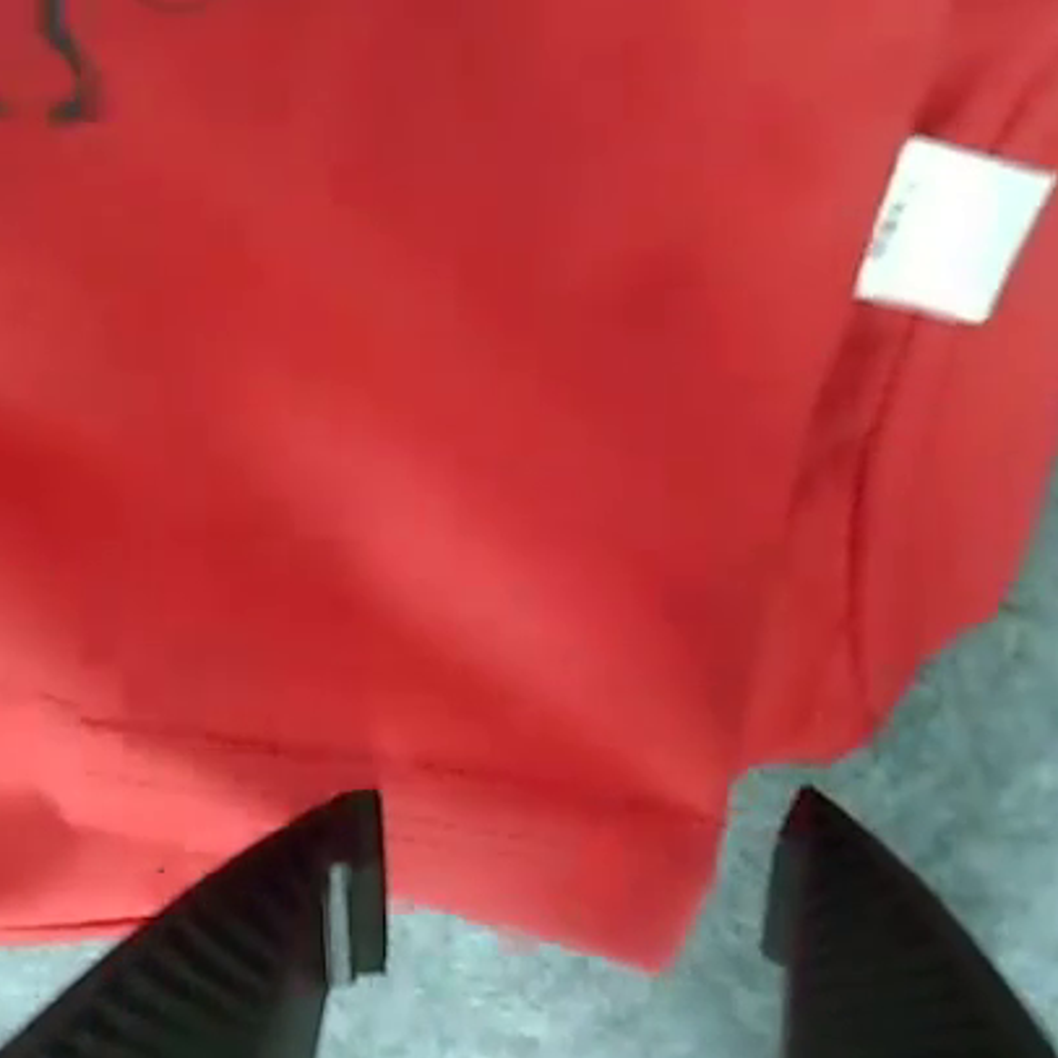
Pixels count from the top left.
The real-world width of the white tag is close to 16 millimeters.
The scene depth at the white tag is 123 millimeters.
